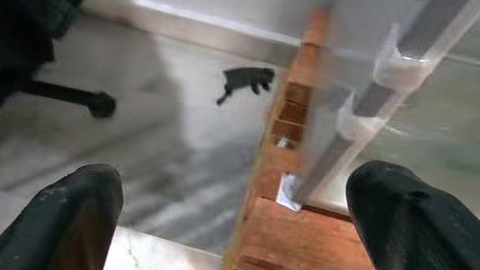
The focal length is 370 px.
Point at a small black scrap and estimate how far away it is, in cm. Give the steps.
Location: (242, 77)
Edges: (224, 87), (274, 73)
Span in pixels = sqrt((274 - 224)^2 + (87 - 73)^2) = 52 px
Actual span: about 12.5 cm
Depth = focal length * actual span / span in pixels = 370 * 12.5 / 52 = 88.9 cm
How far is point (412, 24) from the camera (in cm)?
21.3
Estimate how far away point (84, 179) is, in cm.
8.2
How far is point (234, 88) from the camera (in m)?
0.858
